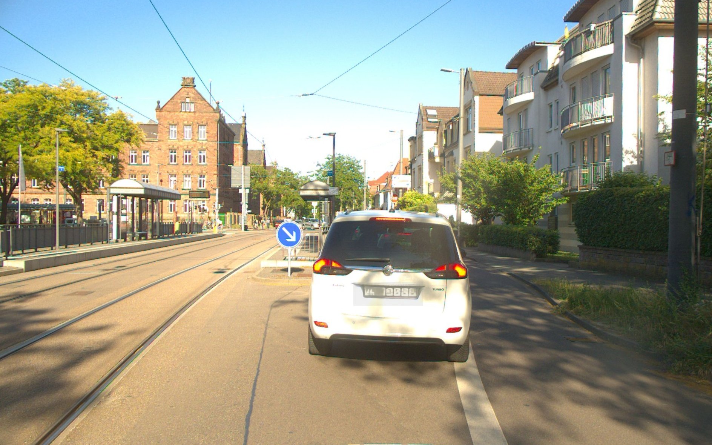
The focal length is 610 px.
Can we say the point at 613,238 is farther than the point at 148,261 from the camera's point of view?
No

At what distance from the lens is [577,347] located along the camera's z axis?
7.85 metres

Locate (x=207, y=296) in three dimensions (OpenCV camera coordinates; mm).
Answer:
(-3018, 1429, 12421)

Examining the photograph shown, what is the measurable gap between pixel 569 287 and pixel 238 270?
991 cm

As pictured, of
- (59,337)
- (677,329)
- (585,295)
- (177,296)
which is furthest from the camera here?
(177,296)

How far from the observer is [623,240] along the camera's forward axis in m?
16.6

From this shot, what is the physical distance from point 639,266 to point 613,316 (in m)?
7.00

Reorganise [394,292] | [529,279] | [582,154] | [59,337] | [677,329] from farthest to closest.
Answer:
1. [582,154]
2. [529,279]
3. [59,337]
4. [677,329]
5. [394,292]

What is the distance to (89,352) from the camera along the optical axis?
7.15 m

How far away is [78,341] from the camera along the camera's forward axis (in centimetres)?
778

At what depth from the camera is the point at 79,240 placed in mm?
27003

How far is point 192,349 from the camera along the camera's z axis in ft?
23.9

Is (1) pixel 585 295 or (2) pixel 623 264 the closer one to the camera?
(1) pixel 585 295

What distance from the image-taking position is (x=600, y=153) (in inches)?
1057

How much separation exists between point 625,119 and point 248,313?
20.3 m

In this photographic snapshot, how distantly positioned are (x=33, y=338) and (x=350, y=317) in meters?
4.56

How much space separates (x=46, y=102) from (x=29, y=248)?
34948 mm

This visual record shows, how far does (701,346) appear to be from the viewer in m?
6.45

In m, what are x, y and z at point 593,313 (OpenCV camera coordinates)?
(3.89, 1.42, 9.92)

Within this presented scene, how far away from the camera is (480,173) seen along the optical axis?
1336 inches

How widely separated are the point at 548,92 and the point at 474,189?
21.8 ft

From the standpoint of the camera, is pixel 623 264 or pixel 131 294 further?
pixel 623 264

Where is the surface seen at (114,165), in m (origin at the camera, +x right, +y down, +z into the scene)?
(-23.55, -5.28, 59.60)
